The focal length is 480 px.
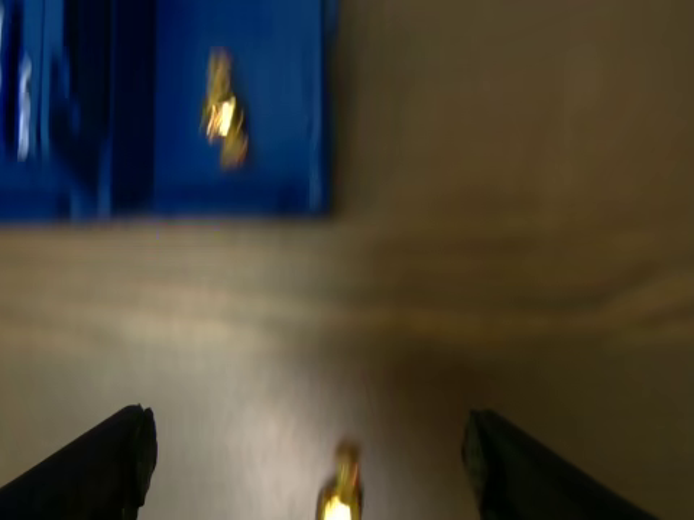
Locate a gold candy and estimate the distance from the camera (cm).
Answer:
[339, 491], 21.7 cm

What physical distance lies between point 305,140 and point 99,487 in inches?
7.15

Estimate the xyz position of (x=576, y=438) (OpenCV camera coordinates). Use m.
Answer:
(0.106, 0.083, 0.226)

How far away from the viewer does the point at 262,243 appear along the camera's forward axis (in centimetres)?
22.8

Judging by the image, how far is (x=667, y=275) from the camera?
236 mm

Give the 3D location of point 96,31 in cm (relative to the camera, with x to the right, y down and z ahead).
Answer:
(-10.1, -9.3, 18.4)

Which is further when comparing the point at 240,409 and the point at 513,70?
the point at 513,70

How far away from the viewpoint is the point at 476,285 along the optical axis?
0.758ft

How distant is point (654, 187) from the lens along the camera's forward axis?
24.0 cm

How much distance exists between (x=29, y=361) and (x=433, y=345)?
0.19 metres

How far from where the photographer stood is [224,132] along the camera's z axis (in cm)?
22.7

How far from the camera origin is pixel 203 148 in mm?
225

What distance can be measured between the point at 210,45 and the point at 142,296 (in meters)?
0.13

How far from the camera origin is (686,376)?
0.23m

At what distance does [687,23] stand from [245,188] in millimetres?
235

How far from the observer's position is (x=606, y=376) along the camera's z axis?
0.753 ft
